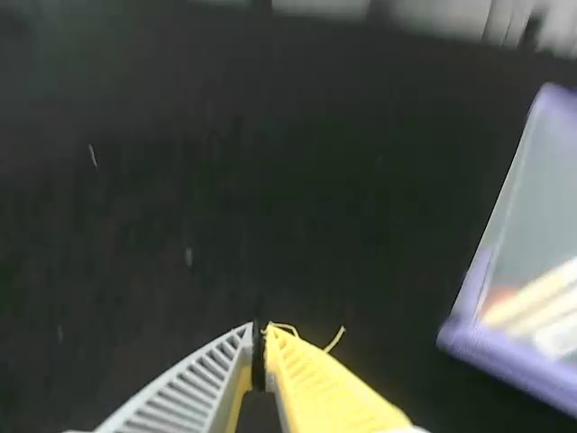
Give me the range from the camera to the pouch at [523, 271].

about 25.7 centimetres

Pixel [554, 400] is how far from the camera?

about 22.0 centimetres

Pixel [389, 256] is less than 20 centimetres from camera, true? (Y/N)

N

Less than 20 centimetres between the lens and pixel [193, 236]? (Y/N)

N

